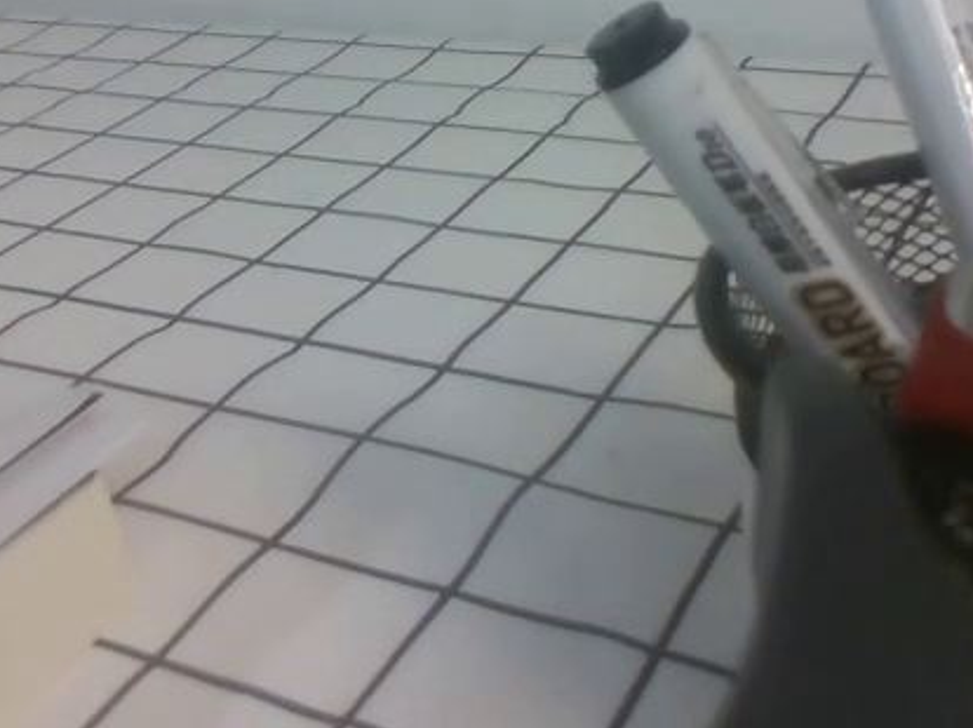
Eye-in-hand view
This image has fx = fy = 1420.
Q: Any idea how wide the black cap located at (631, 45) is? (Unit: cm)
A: 1.3
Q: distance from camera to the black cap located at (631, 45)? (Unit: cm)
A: 20.1
